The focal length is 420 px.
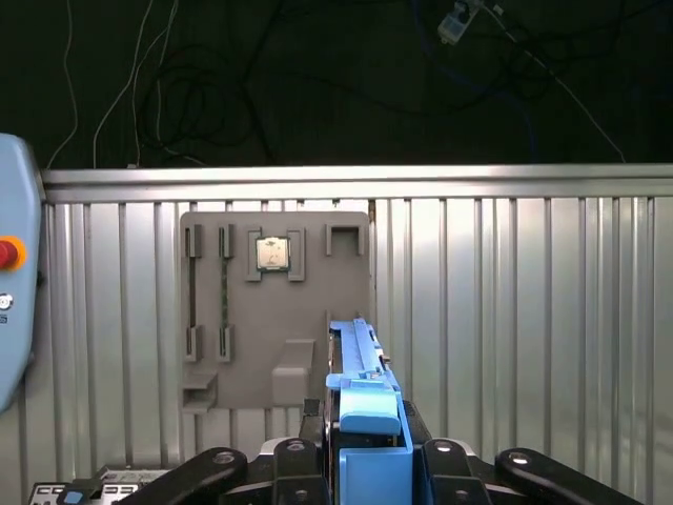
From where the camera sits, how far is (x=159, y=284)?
1.531 ft

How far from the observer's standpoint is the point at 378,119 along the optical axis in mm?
1291

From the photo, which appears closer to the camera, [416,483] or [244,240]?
[416,483]

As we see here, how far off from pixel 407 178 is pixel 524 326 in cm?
21.5

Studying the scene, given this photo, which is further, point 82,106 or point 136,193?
point 82,106

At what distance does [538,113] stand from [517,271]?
105.0 cm

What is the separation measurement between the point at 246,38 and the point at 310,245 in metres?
1.088

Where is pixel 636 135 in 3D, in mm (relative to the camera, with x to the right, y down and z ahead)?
(958, -392, 1312)

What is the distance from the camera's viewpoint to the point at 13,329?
428mm

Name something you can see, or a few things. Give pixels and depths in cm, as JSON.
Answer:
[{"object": "ribbed metal table", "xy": [527, 316], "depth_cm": 47.2}, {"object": "grey fixture plate", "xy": [241, 348], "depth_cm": 46.0}, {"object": "processor chip", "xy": [273, 253], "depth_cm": 44.6}, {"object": "bright blue plastic bracket", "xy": [363, 395], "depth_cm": 13.3}]

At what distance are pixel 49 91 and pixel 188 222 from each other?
124.4cm

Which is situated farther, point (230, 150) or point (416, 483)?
point (230, 150)

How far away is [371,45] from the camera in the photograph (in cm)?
128.1

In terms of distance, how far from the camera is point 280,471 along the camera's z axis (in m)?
0.099

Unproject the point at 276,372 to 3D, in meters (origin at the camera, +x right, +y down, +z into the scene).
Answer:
(-0.047, 0.089, 0.322)

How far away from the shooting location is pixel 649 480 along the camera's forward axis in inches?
18.80

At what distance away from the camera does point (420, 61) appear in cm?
128.6

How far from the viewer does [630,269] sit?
0.473 metres
